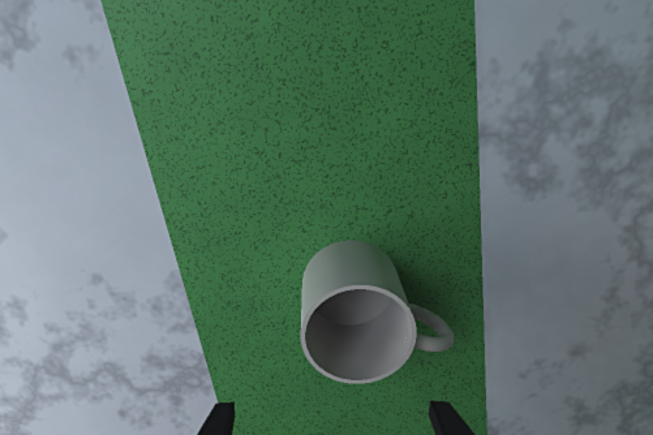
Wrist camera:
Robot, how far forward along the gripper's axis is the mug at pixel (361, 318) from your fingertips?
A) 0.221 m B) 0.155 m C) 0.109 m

A

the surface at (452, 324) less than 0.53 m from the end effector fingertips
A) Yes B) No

A

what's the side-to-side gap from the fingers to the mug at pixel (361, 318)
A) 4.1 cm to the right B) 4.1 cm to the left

A

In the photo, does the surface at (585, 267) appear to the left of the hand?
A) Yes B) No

B

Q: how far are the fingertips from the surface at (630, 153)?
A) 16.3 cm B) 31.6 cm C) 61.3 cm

B

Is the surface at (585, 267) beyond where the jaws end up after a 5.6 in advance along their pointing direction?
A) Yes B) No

A

